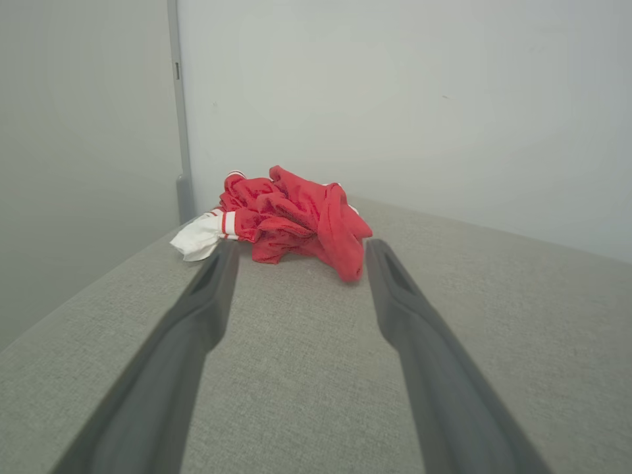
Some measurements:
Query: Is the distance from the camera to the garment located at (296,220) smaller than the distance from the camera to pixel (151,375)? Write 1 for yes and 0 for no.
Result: 0
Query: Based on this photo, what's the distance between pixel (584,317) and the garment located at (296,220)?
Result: 29.7 cm
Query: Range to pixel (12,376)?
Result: 24.1 cm
